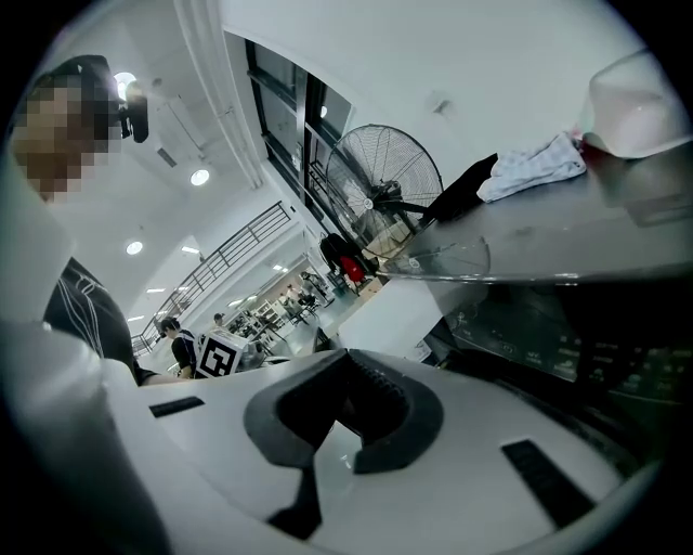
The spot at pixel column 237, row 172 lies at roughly 404.7cm from the camera.
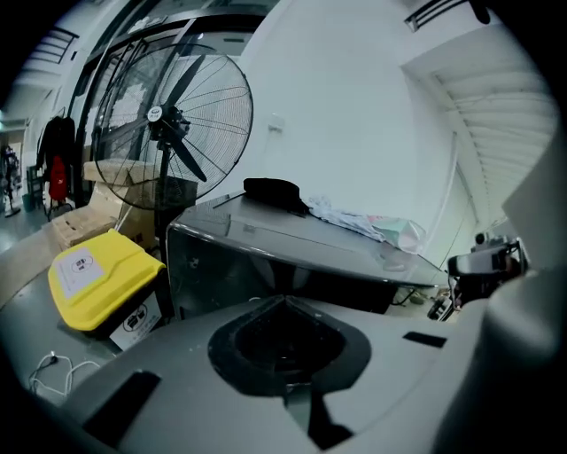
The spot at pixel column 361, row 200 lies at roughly 88.4cm from the camera.
